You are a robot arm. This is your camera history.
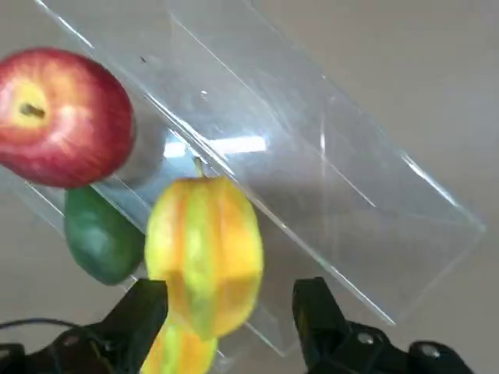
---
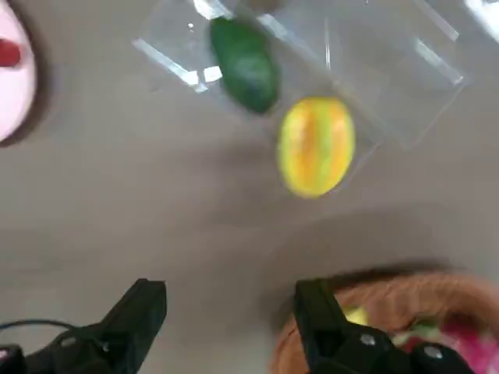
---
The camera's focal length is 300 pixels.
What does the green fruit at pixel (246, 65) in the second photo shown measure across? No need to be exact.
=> ~5 centimetres
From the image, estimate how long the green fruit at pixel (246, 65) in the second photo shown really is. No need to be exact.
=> ~9 centimetres
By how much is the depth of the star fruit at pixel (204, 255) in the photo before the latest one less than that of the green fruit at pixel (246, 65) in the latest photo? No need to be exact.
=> 11 centimetres
